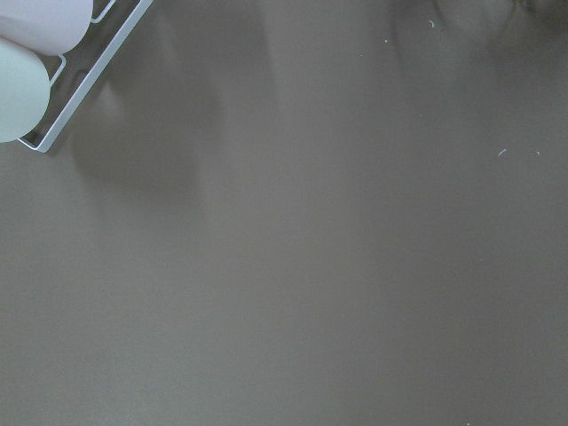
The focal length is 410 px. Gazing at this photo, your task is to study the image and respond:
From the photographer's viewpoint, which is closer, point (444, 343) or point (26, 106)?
point (26, 106)

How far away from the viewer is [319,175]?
38.5 cm

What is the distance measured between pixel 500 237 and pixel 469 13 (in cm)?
21.1

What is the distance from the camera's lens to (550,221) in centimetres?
37.9

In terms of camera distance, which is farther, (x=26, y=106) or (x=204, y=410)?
(x=204, y=410)

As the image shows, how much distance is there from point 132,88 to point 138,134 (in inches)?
1.75

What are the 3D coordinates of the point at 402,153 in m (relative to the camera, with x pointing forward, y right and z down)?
(0.384, 0.110, -0.057)

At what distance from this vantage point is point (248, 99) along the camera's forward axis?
38.8cm

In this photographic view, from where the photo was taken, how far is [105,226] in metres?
0.387

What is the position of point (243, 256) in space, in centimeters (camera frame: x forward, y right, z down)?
(38.4, -3.8, 3.9)

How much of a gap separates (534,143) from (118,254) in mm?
401

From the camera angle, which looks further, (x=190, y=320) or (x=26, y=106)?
(x=190, y=320)

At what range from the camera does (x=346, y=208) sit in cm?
38.3

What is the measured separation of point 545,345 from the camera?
376 millimetres

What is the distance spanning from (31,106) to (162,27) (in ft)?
0.503

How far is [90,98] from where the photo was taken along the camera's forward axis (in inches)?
15.40

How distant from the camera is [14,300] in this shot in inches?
15.22

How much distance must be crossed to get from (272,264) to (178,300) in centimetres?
9.3

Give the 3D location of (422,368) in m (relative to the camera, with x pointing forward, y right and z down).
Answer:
(0.377, 0.126, 0.140)

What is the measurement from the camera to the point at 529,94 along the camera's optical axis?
38.3cm

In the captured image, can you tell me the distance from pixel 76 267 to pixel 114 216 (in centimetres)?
5.9
